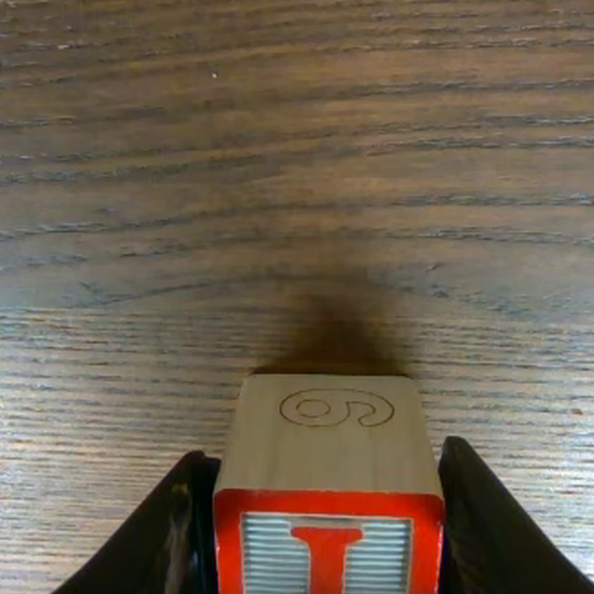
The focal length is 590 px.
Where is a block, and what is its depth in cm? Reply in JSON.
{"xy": [327, 502], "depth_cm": 7.2}
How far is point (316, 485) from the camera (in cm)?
7.3
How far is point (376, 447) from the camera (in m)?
0.080
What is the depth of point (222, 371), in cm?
10.4
